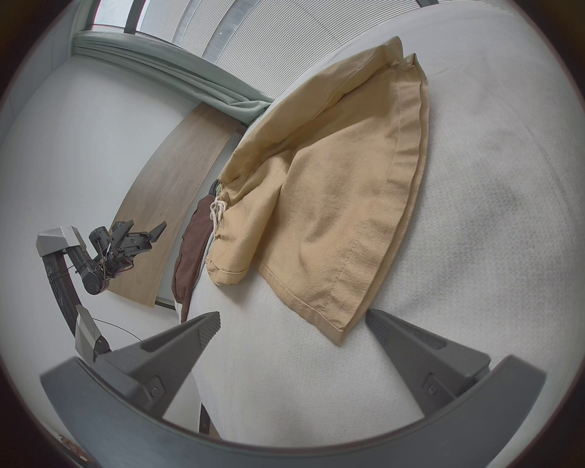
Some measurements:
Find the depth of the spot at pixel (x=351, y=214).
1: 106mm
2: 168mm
1
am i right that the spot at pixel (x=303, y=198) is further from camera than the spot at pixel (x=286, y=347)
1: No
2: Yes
2
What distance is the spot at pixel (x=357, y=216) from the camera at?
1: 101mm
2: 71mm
1
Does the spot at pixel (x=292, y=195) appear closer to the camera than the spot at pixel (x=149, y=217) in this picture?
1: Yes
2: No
1
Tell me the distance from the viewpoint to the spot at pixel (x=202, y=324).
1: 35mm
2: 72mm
2
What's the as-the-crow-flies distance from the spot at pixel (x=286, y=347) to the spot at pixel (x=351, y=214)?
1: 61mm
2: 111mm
2
